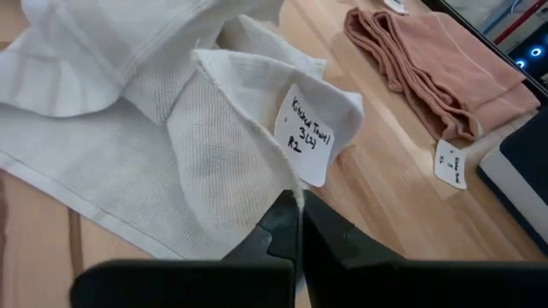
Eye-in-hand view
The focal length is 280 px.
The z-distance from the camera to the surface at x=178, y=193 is 18.1 cm.
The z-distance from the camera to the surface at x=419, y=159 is 27.2 cm.
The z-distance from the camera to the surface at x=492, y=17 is 220.0 cm.
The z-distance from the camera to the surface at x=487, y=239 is 24.3 cm.
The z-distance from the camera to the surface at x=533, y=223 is 25.7 cm.
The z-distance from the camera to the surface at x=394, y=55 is 32.8 cm.
